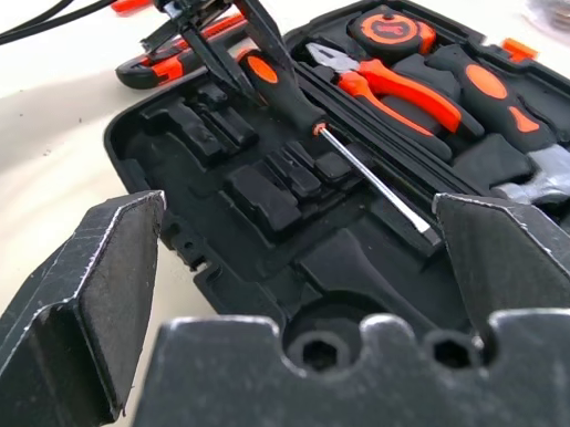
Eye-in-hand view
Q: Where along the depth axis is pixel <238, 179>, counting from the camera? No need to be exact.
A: Pixel <238, 179> sits about 10 inches away.
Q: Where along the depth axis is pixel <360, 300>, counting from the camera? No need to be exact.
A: Pixel <360, 300> sits about 9 inches away.
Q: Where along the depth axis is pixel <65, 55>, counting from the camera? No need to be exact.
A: Pixel <65, 55> sits about 15 inches away.
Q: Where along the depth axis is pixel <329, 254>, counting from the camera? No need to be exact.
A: Pixel <329, 254> sits about 9 inches away.
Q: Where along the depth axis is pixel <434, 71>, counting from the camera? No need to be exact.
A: Pixel <434, 71> sits about 13 inches away.
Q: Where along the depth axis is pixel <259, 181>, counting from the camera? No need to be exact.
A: Pixel <259, 181> sits about 10 inches away.
